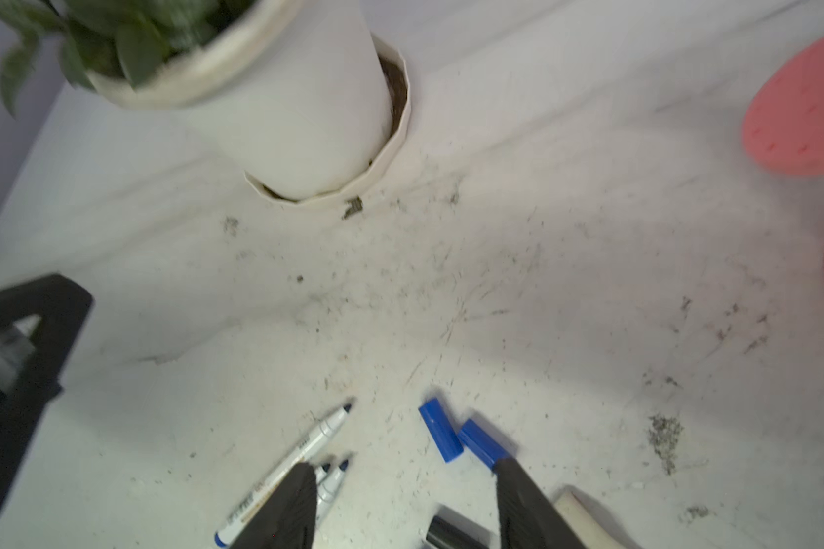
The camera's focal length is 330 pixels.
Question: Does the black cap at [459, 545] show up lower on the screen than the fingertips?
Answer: Yes.

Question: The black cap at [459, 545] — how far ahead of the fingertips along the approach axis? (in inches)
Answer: 1.6 in more.

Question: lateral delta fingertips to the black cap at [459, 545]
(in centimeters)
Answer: 3.4 cm to the right.

